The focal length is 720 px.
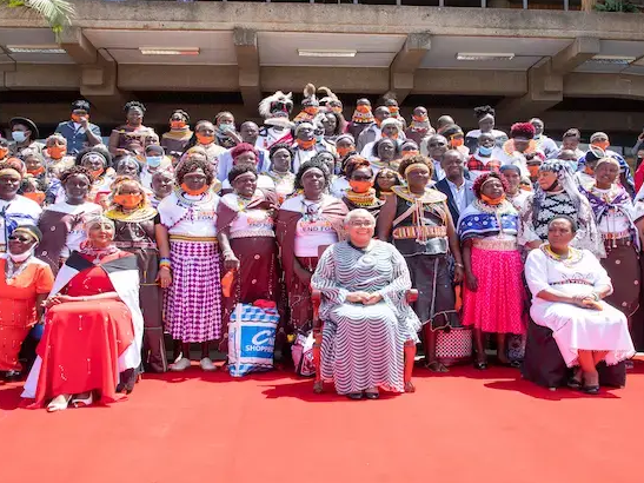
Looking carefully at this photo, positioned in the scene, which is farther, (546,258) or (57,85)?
(57,85)

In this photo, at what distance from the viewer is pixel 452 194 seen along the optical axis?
19.5ft

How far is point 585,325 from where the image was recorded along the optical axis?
15.6 ft

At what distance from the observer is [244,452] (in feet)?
11.5

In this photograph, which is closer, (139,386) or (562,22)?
(139,386)

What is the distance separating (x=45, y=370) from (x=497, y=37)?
12.2 meters

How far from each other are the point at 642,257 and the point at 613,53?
1092 centimetres

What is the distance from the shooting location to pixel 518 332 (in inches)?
218

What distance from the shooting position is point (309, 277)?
5.34 meters

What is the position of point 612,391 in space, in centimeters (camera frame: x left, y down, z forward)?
(-197, 102, 484)

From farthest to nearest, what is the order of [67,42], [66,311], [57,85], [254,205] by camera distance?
[57,85] > [67,42] > [254,205] > [66,311]

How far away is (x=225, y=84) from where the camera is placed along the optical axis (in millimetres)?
16658

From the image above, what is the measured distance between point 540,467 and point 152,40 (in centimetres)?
1335

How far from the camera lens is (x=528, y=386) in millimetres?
4970

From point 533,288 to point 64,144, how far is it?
19.1 ft

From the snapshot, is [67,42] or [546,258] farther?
[67,42]

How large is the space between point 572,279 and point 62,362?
3.44 meters

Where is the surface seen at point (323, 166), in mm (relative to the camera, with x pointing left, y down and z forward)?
(-12, -601, 5792)

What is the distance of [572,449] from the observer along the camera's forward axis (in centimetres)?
355

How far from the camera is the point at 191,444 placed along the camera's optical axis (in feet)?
12.0

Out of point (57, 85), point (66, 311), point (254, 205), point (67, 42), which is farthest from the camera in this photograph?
point (57, 85)

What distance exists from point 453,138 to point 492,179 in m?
2.90

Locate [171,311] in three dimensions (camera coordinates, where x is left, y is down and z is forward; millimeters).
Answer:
(1128, 525, 5468)
